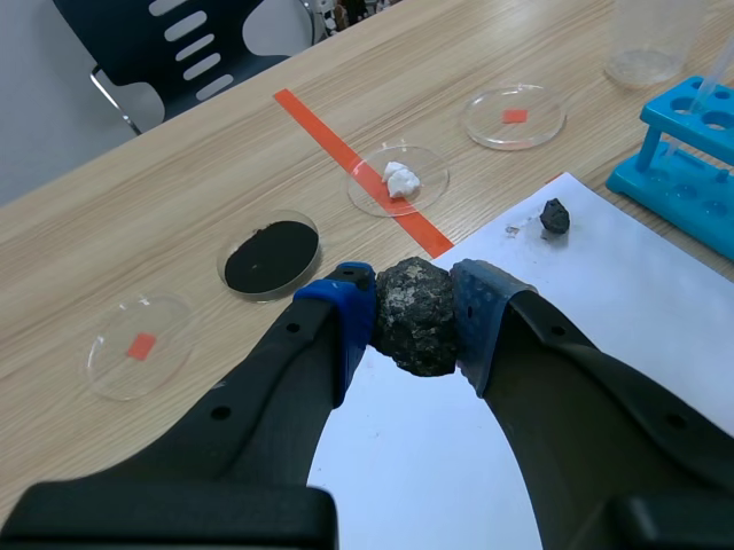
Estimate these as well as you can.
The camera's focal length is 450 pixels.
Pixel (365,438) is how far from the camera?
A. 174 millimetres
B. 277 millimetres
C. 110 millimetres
B. 277 millimetres
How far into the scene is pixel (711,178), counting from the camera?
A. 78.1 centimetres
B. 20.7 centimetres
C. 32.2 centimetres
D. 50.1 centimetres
C. 32.2 centimetres
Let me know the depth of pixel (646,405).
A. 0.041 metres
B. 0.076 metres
B. 0.076 metres
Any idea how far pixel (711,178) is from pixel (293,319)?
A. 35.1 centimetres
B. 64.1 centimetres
A. 35.1 centimetres
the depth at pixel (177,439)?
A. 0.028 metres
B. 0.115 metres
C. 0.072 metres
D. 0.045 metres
C. 0.072 metres
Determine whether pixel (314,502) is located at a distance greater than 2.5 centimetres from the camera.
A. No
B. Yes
B. Yes
